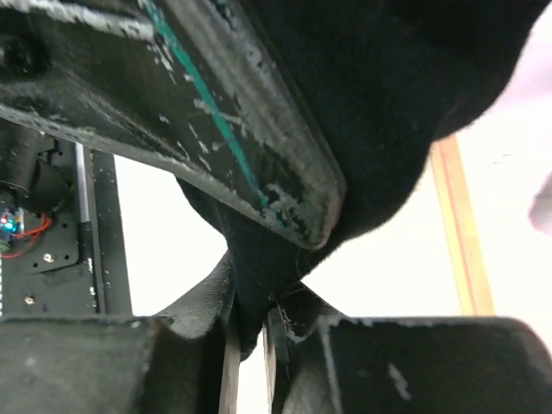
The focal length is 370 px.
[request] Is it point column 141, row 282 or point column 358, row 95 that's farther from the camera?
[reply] Point column 141, row 282, by depth.
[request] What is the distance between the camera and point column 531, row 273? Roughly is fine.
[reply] Maybe 400 mm.
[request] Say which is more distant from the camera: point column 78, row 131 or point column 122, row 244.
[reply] The more distant is point column 122, row 244.
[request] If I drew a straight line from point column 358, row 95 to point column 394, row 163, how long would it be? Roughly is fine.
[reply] Looks like 12 mm.
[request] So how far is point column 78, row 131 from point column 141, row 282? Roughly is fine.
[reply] That's roughly 385 mm.
